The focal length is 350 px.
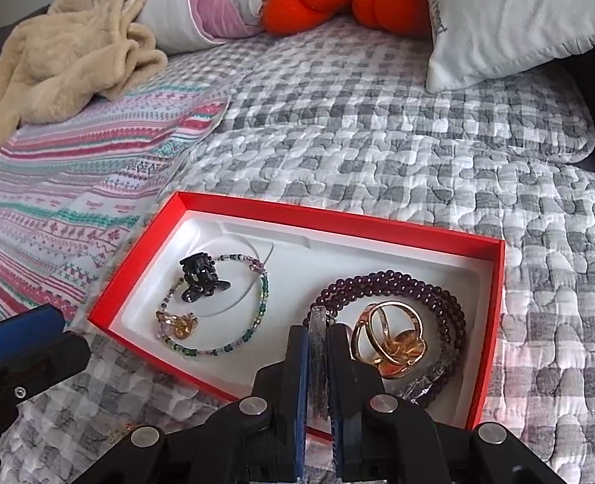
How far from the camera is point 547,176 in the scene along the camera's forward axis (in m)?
0.216

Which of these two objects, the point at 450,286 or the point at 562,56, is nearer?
the point at 450,286

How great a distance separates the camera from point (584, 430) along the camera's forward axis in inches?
4.24

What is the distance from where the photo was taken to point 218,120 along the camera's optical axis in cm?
40.4

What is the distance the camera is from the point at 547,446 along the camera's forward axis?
111 millimetres

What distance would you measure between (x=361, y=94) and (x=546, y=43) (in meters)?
0.213

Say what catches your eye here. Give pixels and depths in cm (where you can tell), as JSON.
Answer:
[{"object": "big gold ring", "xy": [389, 335]}, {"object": "red box", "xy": [494, 318], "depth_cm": 10.7}]

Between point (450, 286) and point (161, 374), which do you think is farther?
point (161, 374)

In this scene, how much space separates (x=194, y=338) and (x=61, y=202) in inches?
18.63

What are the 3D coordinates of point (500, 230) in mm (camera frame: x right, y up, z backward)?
(128, 8, -195)

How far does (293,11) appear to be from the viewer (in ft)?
1.816

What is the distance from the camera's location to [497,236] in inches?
7.58

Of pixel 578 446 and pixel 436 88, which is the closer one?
pixel 578 446

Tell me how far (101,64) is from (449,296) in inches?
29.73

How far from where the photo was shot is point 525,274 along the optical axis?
0.171m

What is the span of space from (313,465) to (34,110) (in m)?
1.055

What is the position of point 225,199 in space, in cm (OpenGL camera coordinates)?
(-4.0, 2.3, -18.8)

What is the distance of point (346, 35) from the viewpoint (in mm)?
547
